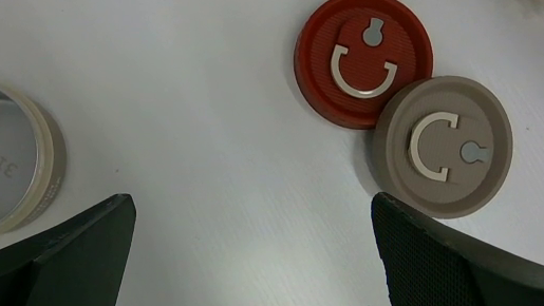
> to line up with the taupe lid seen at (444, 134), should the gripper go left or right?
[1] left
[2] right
2
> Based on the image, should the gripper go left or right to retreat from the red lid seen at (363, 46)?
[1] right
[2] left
2
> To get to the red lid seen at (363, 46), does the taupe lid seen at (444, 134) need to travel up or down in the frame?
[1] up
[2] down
1
